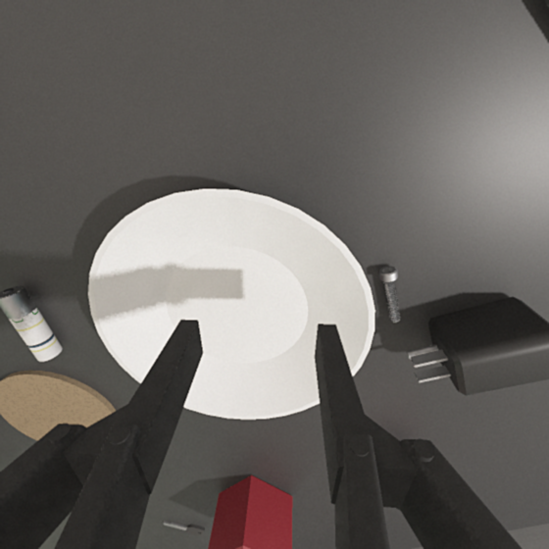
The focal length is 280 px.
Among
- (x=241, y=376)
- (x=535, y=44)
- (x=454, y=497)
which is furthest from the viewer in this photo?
(x=241, y=376)

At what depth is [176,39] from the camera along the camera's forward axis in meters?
0.110

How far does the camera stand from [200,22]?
10.7 cm

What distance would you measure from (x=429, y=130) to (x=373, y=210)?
0.129 ft

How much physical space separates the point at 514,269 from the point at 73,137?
9.00 inches

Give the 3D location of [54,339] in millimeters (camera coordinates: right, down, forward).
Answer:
(-147, 43, 187)

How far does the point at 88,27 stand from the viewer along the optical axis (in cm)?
11.0

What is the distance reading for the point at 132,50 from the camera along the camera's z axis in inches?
4.44

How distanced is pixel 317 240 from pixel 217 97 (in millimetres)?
74

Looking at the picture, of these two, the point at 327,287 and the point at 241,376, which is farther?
the point at 241,376

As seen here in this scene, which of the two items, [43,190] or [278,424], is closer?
[43,190]

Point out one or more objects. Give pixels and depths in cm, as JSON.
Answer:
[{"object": "block", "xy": [252, 517], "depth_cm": 24.0}, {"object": "plug", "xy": [486, 347], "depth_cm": 13.5}, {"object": "battery", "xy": [29, 323], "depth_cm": 17.3}, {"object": "bolt", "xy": [390, 290], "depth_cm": 15.1}, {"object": "key", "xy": [187, 528], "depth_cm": 32.9}, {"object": "coaster", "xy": [49, 402], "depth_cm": 22.3}]

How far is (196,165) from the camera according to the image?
0.133 metres

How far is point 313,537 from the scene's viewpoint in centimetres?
32.7

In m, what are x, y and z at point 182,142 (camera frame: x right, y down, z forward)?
(-0.042, -0.060, 0.128)

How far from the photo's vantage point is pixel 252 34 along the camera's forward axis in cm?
10.8

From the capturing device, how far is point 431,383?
0.636 ft

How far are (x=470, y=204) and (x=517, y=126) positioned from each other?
3.4cm
